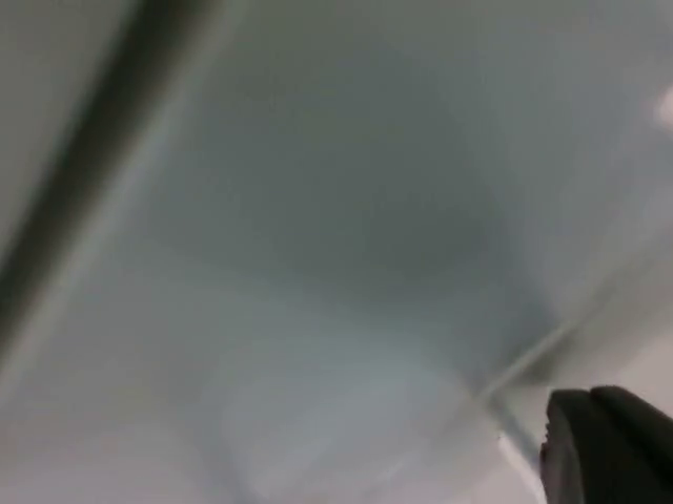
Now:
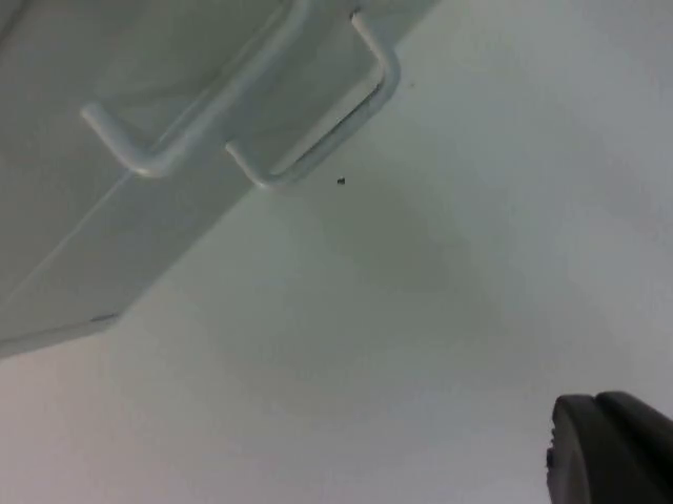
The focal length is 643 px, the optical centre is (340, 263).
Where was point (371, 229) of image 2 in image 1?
out of view
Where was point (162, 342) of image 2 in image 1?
out of view
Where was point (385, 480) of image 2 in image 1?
out of view
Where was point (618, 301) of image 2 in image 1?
out of view
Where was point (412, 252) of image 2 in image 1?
out of view
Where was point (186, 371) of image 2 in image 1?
out of view
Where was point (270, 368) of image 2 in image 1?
out of view
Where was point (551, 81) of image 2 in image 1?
out of view
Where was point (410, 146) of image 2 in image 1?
out of view
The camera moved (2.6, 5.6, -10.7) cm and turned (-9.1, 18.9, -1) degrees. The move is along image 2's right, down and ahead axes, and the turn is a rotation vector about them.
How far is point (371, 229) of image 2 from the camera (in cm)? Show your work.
In image 1: out of view, so can't triangulate
Depth by eye ≈ 29.1 cm
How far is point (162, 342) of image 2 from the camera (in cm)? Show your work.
In image 1: out of view, so can't triangulate
Depth by eye ≈ 33.6 cm
